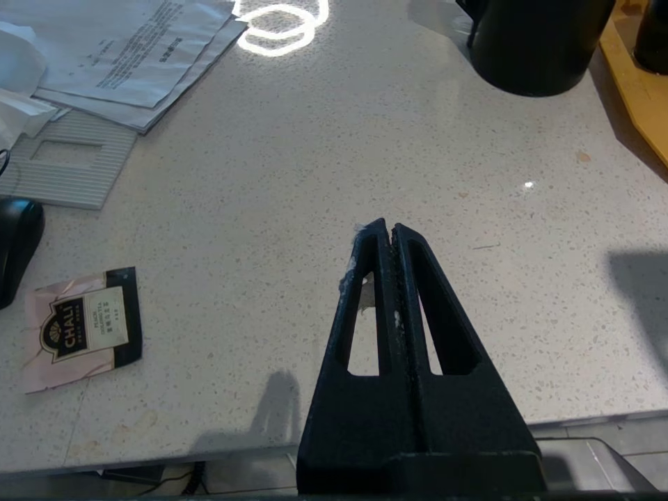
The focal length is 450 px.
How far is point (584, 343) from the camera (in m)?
0.36
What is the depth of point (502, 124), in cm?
47.8
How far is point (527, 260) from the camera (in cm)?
39.6
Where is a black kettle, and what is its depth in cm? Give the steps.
Location: (534, 37)
Opposite edges: (468, 48), (595, 48)
Apparent size = 595 − 468 = 127 px
Physical size ≈ 13.0 cm
Depth = focal length × physical size ÷ apparent size = 450 × 13.0 ÷ 127 = 46.1 cm
